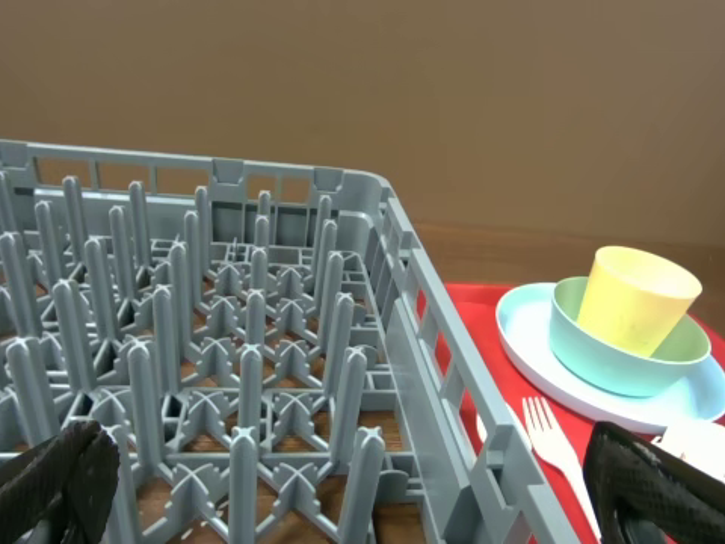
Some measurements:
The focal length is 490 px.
Along the gripper's pointing direction, the blue plate near <698, 398> lies ahead of the fingertips by 225 mm.
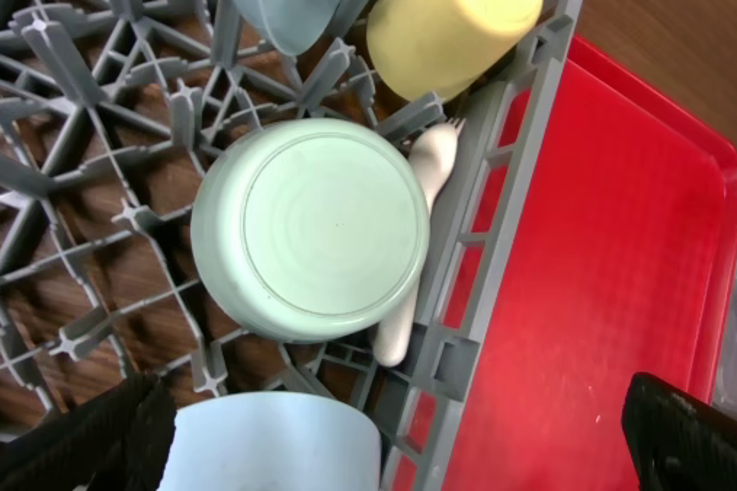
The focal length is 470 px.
Along the gripper's pointing direction, the white utensil near <432, 156> lies ahead of the fingertips by 216 mm.
